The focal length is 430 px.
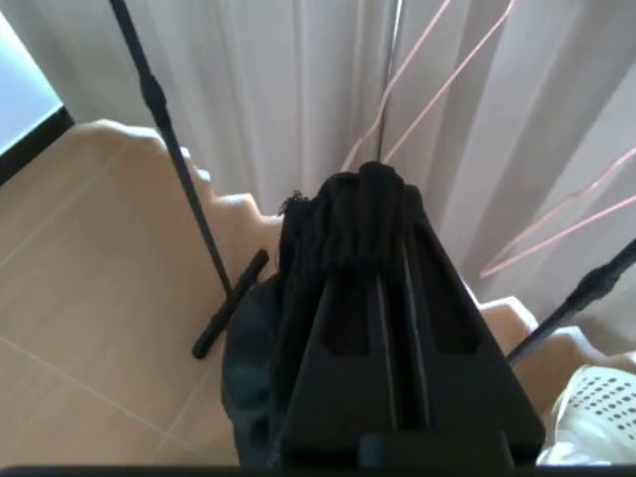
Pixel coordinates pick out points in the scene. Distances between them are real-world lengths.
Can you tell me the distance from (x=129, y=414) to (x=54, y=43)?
4.107 ft

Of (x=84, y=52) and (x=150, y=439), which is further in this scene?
(x=84, y=52)

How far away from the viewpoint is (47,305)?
1433 mm

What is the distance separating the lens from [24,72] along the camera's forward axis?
5.429ft

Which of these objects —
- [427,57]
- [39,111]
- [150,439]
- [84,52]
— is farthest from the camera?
[39,111]

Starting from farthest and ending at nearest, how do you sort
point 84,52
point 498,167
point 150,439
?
point 84,52, point 150,439, point 498,167

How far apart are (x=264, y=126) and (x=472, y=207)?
614mm

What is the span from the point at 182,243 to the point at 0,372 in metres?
0.628

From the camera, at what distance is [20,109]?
5.530 ft

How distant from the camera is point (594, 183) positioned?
2.845 ft

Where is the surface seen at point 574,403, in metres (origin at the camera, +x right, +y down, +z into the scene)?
(0.680, 0.439, 1.084)

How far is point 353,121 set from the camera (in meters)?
1.076

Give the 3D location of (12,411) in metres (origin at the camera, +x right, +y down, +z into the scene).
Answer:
(-0.843, 0.480, 1.253)

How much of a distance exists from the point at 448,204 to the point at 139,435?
3.426ft

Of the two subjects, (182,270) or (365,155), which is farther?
(182,270)

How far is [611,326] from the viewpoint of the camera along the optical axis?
119.8 cm

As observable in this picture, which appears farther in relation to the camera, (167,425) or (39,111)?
(39,111)

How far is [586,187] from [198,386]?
3.754 ft

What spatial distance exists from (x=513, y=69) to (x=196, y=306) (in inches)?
44.49

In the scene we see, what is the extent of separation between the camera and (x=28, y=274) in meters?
1.492

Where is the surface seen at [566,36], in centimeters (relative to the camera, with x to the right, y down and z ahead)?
(42.0, -34.2, 69.4)

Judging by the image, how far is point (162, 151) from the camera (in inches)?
70.76

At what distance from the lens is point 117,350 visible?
134.8 centimetres
